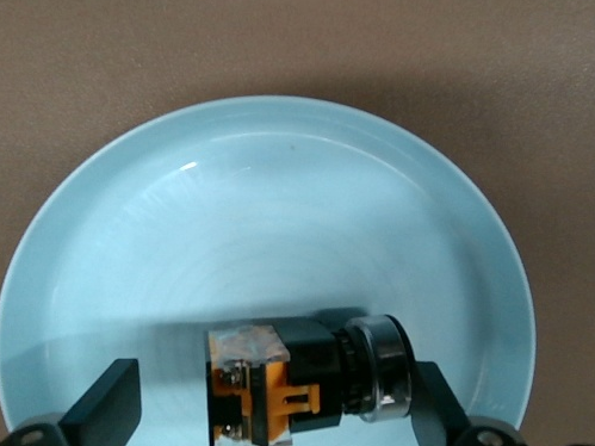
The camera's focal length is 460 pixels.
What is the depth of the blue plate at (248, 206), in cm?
15.2
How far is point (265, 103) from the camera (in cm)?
14.2
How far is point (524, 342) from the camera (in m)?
0.162
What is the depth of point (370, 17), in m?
0.158
